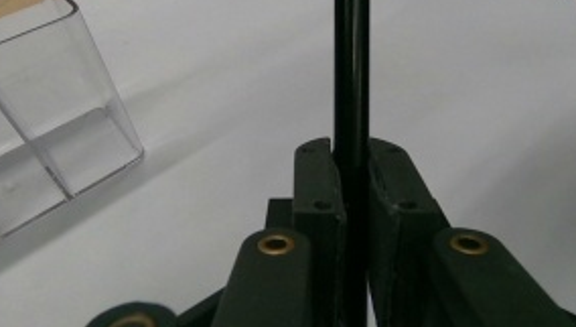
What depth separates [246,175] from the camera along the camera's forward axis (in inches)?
8.77

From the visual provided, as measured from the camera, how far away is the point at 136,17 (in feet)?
1.10

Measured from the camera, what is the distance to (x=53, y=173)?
206 millimetres

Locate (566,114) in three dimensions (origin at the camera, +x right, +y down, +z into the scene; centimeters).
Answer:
(15.0, -2.6, 23.0)

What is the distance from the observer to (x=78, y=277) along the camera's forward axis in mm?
194

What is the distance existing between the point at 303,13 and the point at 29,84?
0.20m

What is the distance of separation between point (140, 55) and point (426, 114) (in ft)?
0.63

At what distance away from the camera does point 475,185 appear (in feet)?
0.68

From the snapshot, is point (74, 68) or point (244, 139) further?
point (244, 139)

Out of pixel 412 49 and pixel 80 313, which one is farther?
pixel 412 49

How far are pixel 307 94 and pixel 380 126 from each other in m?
0.05

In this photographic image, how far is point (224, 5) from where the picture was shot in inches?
13.27

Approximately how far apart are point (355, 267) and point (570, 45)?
265 mm

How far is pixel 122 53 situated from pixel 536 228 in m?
0.27

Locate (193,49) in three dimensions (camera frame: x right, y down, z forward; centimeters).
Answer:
(-6.4, -7.8, 30.0)

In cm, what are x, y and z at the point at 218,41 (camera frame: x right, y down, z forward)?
(-4.8, -8.4, 30.4)

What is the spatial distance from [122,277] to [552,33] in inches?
11.48

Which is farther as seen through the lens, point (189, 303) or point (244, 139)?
point (244, 139)

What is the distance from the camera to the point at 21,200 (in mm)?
204

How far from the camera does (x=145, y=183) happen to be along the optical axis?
0.739ft

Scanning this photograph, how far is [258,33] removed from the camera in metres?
0.31

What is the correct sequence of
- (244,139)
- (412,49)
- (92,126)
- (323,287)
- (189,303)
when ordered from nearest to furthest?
1. (323,287)
2. (189,303)
3. (92,126)
4. (244,139)
5. (412,49)

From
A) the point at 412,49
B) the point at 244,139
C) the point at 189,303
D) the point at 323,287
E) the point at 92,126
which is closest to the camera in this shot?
the point at 323,287
